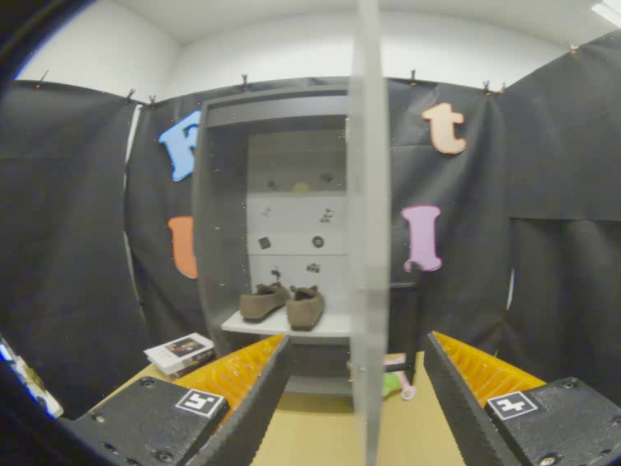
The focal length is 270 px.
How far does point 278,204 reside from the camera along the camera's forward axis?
2.832 ft

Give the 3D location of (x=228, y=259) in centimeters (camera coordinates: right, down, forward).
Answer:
(-23.0, 8.1, 72.2)

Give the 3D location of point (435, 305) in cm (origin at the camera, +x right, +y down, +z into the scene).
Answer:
(52.9, 36.2, 103.9)

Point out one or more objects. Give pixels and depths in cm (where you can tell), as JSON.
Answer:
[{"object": "white shelf", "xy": [324, 325], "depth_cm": 65.3}, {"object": "grey shoe cabinet", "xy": [221, 206], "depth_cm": 69.5}, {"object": "wooden tabletop", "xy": [316, 445]}]

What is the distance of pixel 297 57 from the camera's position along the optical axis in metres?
1.072

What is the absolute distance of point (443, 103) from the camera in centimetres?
97.1

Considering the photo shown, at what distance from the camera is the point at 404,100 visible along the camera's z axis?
1001mm

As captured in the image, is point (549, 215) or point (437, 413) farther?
point (549, 215)

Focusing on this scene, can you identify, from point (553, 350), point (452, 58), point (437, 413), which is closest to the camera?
point (437, 413)

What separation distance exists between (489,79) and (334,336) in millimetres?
1482

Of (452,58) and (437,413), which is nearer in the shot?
(437,413)

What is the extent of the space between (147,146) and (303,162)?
83.0cm

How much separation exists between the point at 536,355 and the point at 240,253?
1.326 m

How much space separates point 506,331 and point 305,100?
1.373 m

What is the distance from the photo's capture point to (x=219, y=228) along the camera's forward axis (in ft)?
2.246

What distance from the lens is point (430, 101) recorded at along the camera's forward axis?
3.222 ft

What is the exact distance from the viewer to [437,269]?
1024 millimetres

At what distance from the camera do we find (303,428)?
53.2 centimetres
